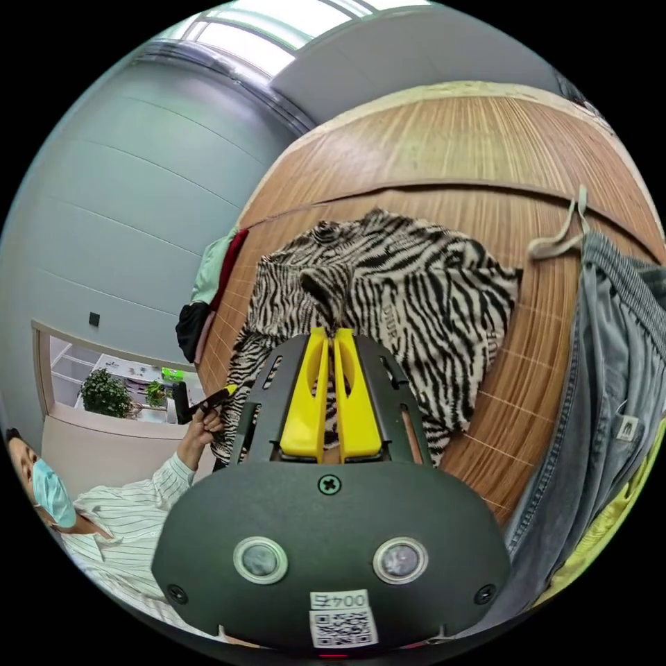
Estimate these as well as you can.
* **farther item, the point at (272,208) vs the point at (458,279):** the point at (272,208)
* **distance between the point at (458,279) and the point at (428,234):** 9cm
* **range to the point at (428,234):** 25cm
* **farther item, the point at (494,244) vs the point at (449,216):** the point at (449,216)
* **the point at (494,244) to the point at (449,216) dist:** 9cm
* **spatial distance the point at (463,225) to the point at (272,208):** 73cm
